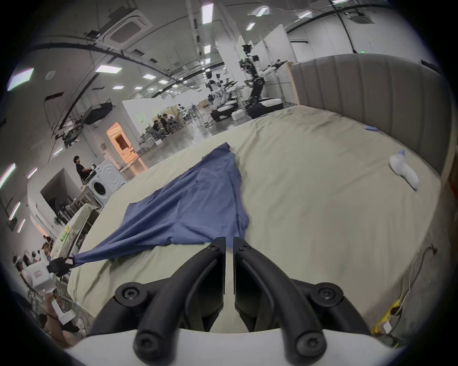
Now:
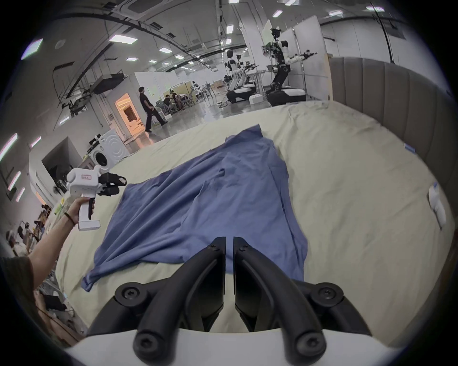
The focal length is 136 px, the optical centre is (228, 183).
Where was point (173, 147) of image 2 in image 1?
[163, 170]
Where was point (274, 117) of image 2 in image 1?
[244, 132]
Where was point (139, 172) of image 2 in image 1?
[136, 194]
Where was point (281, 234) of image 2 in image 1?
[231, 215]
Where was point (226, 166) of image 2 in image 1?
[199, 178]
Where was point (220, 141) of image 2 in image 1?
[198, 160]
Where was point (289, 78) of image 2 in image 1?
[267, 89]
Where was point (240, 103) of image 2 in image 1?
[224, 120]
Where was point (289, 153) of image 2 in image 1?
[247, 160]
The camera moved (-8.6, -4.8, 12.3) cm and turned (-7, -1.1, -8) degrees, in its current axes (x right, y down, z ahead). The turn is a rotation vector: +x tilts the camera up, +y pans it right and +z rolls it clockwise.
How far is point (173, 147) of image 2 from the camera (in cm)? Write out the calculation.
Same point in image 1: (163, 170)
Lens distortion: too large to triangulate
Depth by eye ≈ 69.2 cm
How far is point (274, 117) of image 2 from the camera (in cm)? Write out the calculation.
Same point in image 1: (244, 132)
Lens distortion: too large to triangulate
Depth by eye ≈ 63.2 cm
